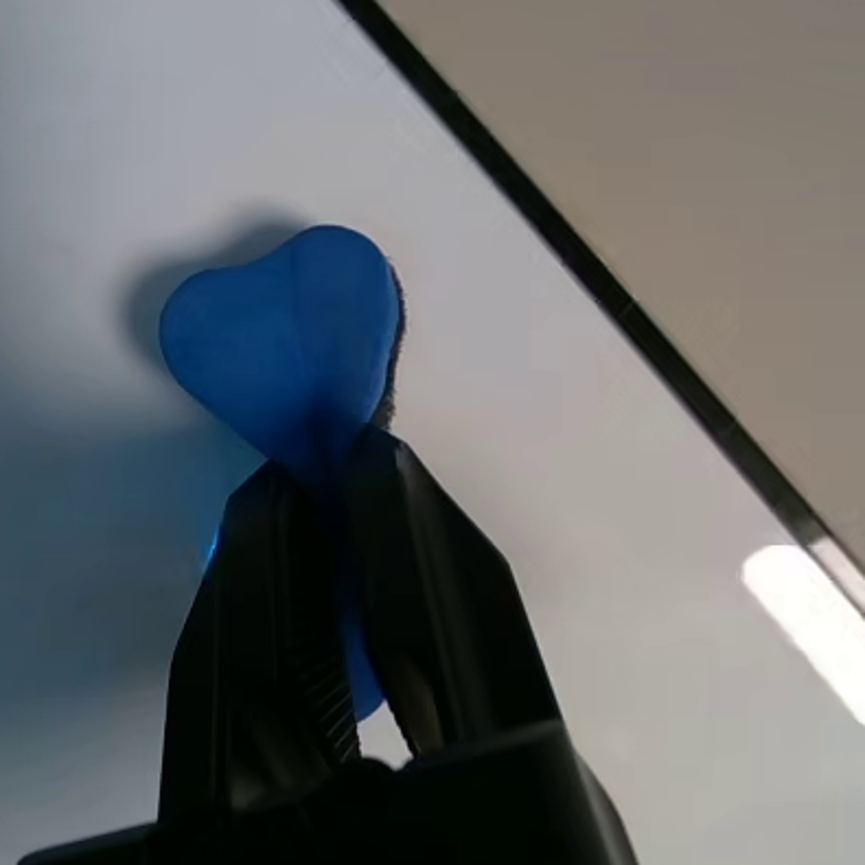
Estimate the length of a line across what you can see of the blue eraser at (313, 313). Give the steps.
Real size: about 3.4 cm
Edge pixels: (226, 422), (371, 243)
Apparent size = sqrt((371 - 226)^2 + (422 - 243)^2) = 230 px
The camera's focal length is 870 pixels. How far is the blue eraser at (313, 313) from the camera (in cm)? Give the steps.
Depth = focal length * real size / apparent size = 870 * 3.4 / 230 = 12.9 cm
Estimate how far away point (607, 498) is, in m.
0.15
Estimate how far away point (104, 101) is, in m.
0.15
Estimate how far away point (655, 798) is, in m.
0.16
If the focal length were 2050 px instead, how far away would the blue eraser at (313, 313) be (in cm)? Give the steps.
Depth = focal length * real size / apparent size = 2050 * 3.4 / 230 = 30.3 cm
